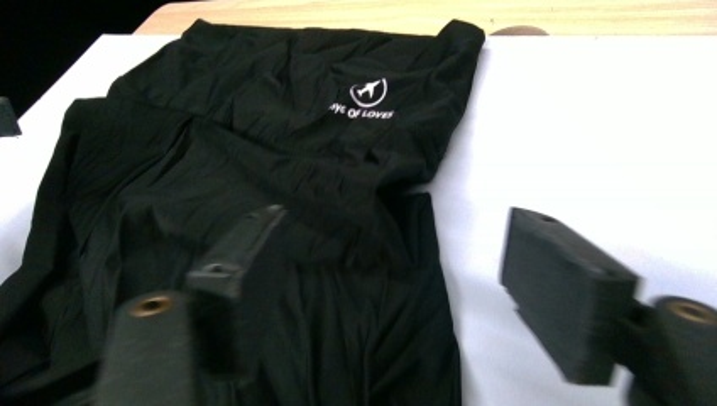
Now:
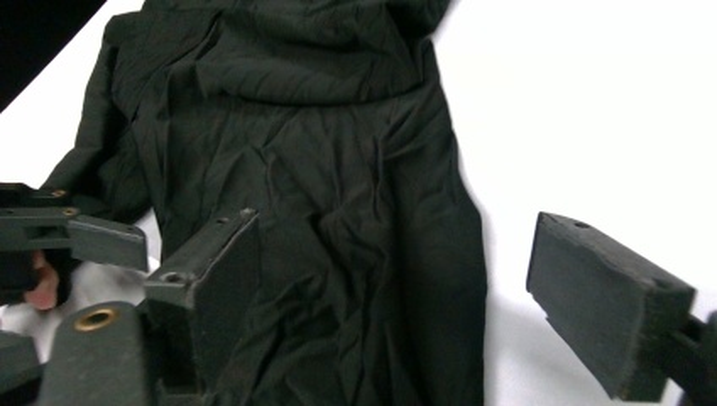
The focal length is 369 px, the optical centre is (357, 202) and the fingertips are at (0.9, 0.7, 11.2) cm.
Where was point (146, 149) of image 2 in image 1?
[91, 301]
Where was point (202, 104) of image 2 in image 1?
[161, 241]
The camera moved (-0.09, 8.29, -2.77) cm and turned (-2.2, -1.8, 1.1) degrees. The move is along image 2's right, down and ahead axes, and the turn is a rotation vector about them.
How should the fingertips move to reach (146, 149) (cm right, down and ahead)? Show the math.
Match in image 1: (91, 301)
Lens distortion: small
Without the rotation = (91, 301) rotated by (2.2, 1.8, -1.1) degrees = (112, 289)
Parallax in y = 289 - 149 = 140 px
Pixels from centre = 289 - 202 = 87 px
Depth = (focal length * move down - pixels from centre * move ahead) / parallax = (369 * 8.29 - 87 * (-2.77)) / 140 = (3059.01 - (-240.99)) / 140 = 3300 / 140 = 23.6 cm
Right of the camera: about -13.7 cm
Down from the camera: about -3.4 cm
From the fingertips = (right, down, depth) - fingertips = (-13.7, -3.4, 23.6) - (0.9, 0.7, 11.2) = (-14.6, -4.1, 12.4) cm
Would closing now pinch that exact spot? no
